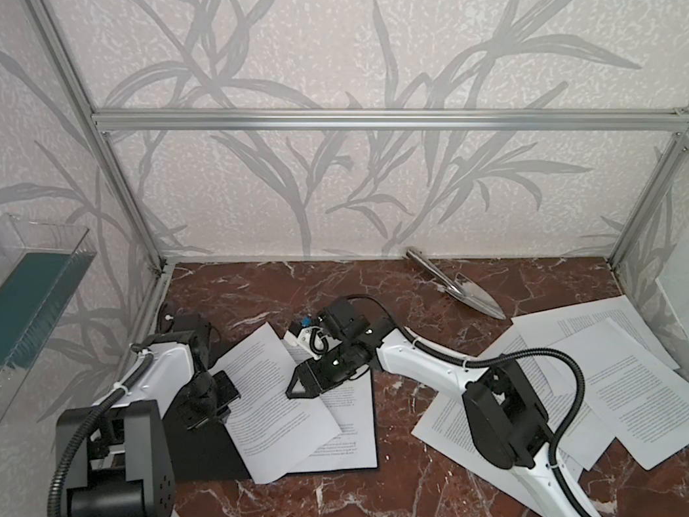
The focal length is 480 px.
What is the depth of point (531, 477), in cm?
63.4
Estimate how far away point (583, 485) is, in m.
0.88
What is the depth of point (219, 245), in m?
1.25
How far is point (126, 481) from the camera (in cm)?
46.8
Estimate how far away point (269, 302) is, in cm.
115.5
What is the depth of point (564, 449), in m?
0.92
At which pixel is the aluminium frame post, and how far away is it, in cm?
(155, 258), 123.3 cm
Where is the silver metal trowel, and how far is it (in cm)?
(460, 287), 117.2 cm
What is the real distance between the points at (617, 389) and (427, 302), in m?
0.45
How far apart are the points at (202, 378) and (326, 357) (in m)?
0.22
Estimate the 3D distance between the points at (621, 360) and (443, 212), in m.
0.52
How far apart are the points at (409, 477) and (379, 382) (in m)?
0.20
